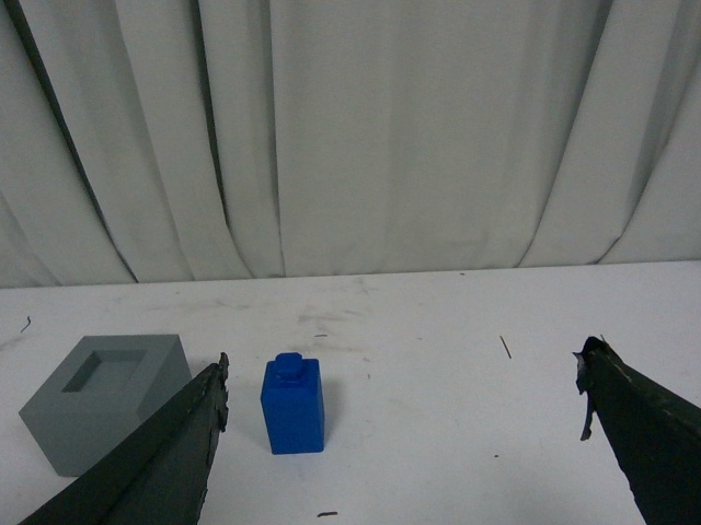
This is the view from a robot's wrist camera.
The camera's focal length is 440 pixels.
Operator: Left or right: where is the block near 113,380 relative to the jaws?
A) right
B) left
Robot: B
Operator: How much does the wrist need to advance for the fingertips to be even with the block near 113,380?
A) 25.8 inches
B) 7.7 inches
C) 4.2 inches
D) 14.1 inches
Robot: B
